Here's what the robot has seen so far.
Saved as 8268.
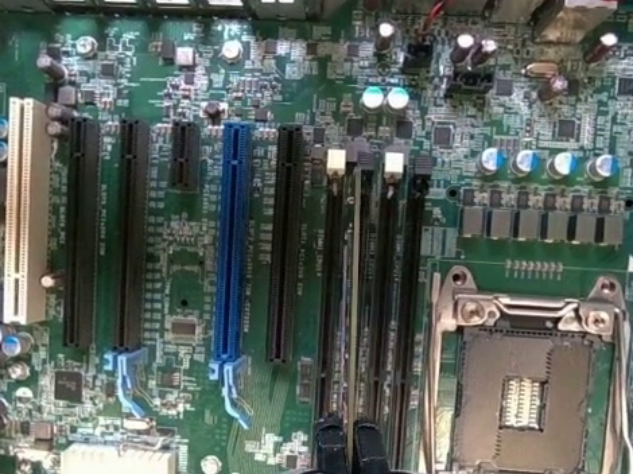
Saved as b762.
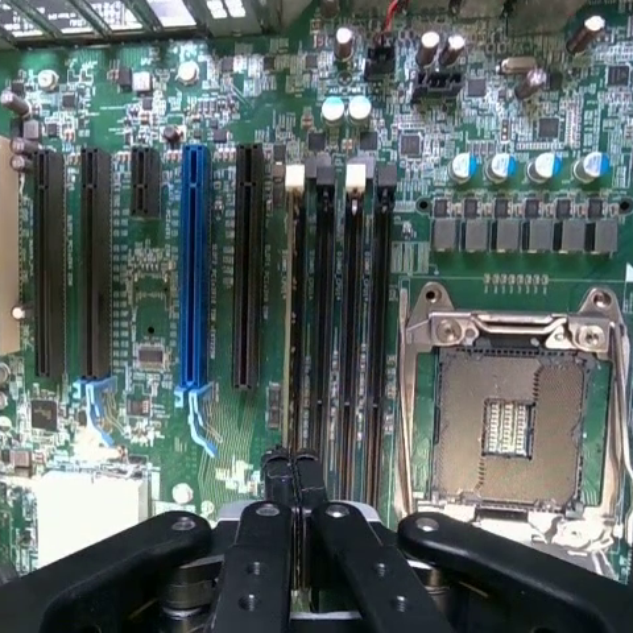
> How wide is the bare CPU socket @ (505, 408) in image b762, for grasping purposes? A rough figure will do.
Somewhere near 2 inches.
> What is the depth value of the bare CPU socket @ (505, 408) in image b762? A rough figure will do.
Depth: 7 inches.
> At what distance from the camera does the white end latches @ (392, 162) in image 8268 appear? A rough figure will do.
7 inches.
